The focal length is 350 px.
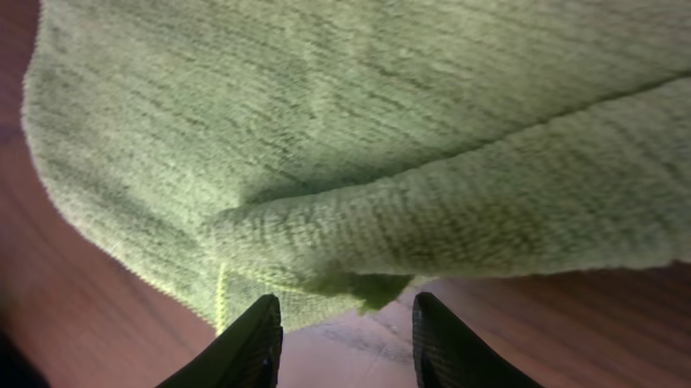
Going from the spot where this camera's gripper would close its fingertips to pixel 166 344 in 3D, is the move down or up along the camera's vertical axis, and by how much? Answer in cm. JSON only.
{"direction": "down", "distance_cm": 4.7}

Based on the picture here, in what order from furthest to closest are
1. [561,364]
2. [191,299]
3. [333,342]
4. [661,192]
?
1. [191,299]
2. [333,342]
3. [561,364]
4. [661,192]

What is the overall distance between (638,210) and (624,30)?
4.3 centimetres

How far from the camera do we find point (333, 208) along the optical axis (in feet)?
0.365

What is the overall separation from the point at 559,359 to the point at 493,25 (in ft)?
0.329

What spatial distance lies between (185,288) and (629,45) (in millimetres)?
185

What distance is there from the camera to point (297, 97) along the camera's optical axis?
0.123 m

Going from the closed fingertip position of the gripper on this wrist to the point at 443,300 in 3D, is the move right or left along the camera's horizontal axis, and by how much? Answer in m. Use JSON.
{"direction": "right", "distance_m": 0.034}

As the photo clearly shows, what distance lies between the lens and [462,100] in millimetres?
101

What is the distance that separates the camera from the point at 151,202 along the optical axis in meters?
0.167

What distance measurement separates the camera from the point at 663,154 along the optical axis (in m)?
0.078

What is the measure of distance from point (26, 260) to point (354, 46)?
0.263 m

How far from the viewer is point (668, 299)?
9.1cm

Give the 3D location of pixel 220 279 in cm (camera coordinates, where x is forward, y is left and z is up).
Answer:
(15.2, 5.3, -3.8)

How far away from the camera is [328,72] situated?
116 millimetres

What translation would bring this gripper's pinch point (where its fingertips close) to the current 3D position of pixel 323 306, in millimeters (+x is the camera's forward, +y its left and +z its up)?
(36, 7, -8)

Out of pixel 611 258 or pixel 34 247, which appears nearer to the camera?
pixel 611 258

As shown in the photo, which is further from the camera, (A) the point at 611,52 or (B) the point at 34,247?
(B) the point at 34,247

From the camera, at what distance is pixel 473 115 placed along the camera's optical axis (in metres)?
0.101

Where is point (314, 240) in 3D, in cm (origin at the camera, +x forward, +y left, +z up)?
(11.1, 0.9, -1.5)

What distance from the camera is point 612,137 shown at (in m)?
0.083

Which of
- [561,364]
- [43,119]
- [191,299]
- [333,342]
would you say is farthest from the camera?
[43,119]

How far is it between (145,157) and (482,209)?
14.7cm

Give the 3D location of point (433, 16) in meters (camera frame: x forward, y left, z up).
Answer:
(0.100, -0.026, 0.050)

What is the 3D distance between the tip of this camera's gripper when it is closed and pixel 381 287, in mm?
27

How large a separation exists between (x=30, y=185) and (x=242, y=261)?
6.86 inches
